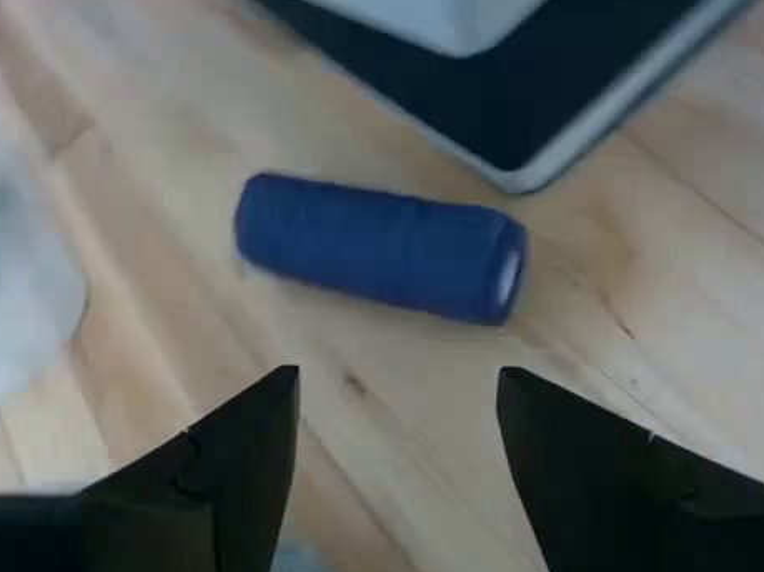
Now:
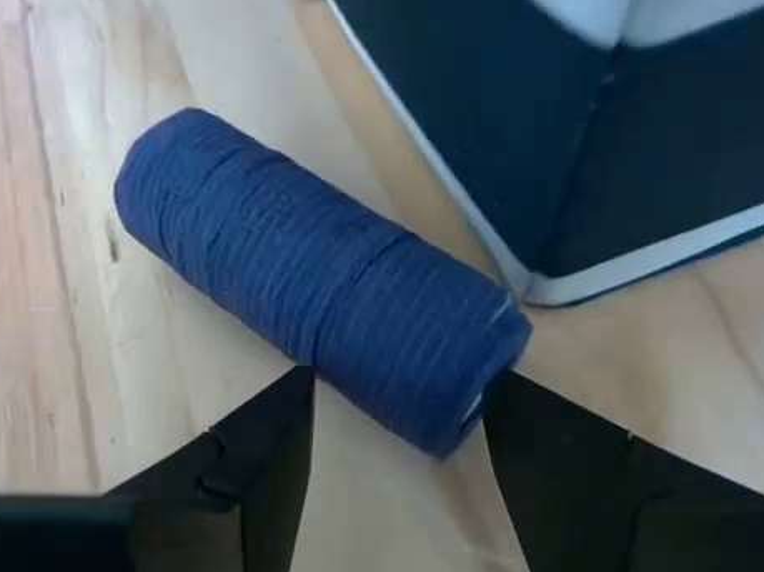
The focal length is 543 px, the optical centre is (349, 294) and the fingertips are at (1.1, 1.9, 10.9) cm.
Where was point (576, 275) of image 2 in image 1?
[543, 156]
